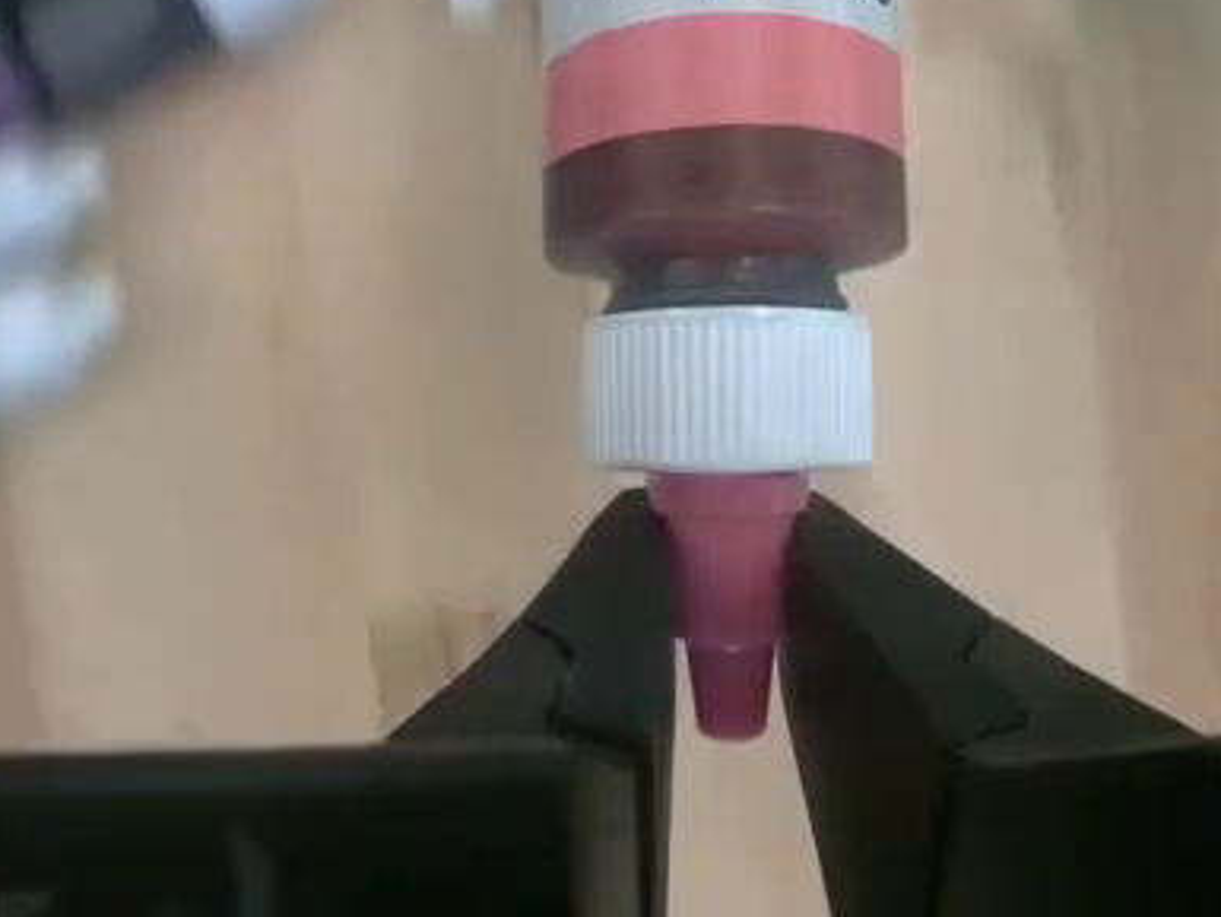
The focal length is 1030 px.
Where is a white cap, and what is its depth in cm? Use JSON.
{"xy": [727, 388], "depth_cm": 8.9}
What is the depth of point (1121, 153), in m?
0.18
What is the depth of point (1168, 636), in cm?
18.4
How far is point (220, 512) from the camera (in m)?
0.17
